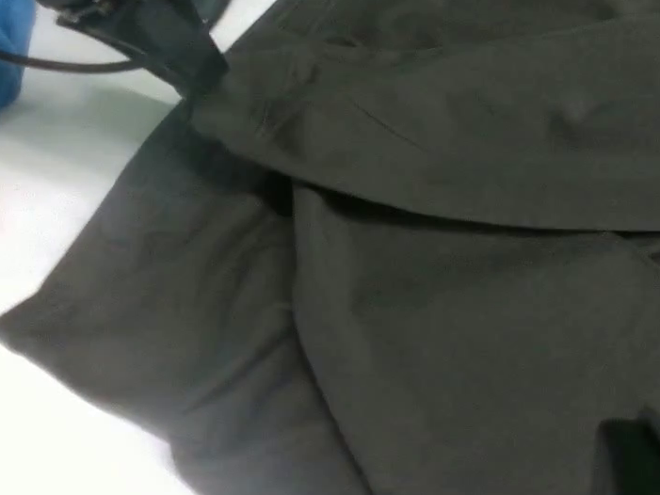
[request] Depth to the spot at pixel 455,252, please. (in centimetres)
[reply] approx. 45.2 centimetres
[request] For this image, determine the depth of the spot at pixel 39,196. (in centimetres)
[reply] approx. 57.5 centimetres
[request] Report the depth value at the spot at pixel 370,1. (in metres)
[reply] approx. 0.562 metres
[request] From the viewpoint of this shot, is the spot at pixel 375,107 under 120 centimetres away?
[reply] yes
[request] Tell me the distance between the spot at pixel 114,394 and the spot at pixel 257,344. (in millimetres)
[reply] approx. 85 millimetres
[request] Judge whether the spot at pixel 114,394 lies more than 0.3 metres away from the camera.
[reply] yes
